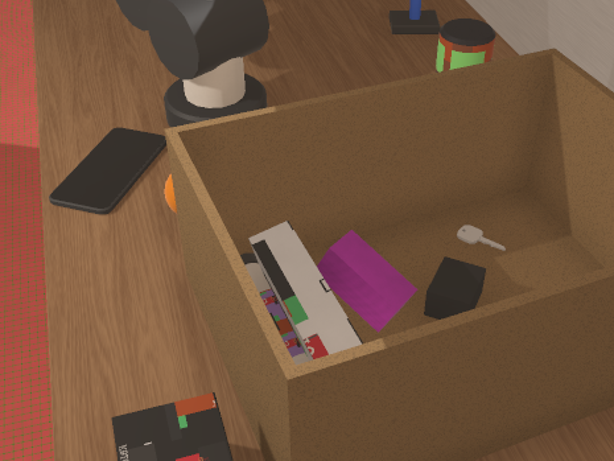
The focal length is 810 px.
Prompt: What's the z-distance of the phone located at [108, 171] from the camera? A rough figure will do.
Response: about 93 centimeters

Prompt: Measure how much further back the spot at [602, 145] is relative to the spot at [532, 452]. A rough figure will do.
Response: about 12 centimeters

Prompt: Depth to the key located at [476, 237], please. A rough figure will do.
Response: about 84 centimeters

